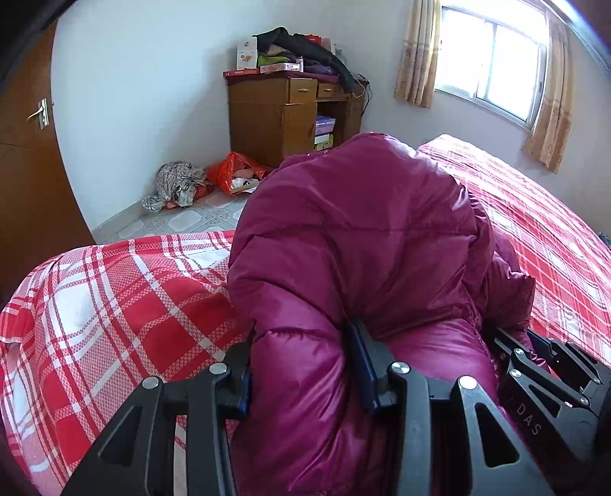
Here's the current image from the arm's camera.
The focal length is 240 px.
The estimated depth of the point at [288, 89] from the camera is 111.7 cm.
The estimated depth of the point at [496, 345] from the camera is 12.8 cm.
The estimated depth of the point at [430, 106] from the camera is 152.4 cm.
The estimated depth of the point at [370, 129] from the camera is 203.5 cm.
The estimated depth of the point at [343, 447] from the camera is 7.0 cm.
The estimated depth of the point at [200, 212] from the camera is 133.6 cm.
